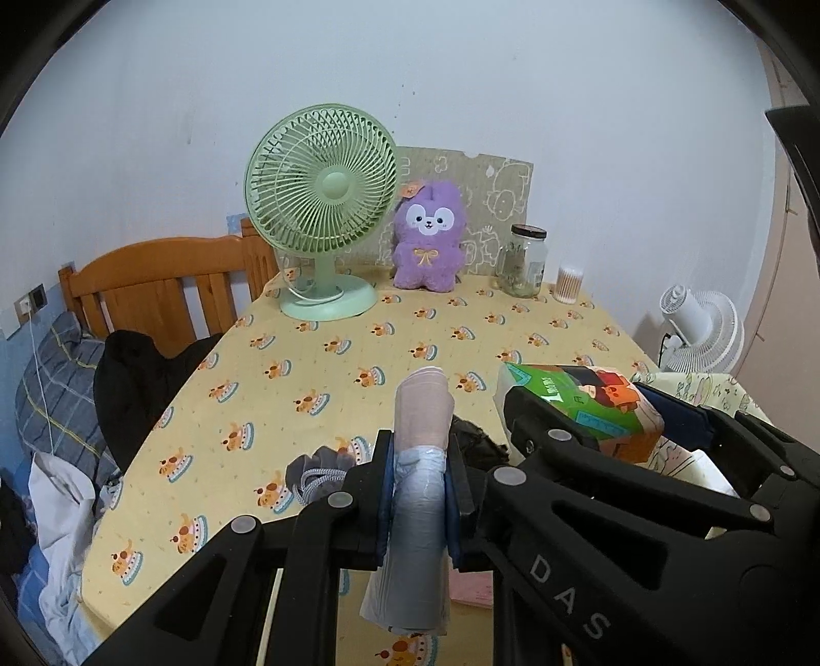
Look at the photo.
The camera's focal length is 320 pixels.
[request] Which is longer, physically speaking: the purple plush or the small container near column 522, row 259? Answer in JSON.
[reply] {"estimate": "purple plush"}
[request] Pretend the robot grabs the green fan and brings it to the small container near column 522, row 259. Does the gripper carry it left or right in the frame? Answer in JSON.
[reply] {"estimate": "right"}
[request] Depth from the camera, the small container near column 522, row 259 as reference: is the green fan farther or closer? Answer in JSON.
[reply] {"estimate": "closer"}
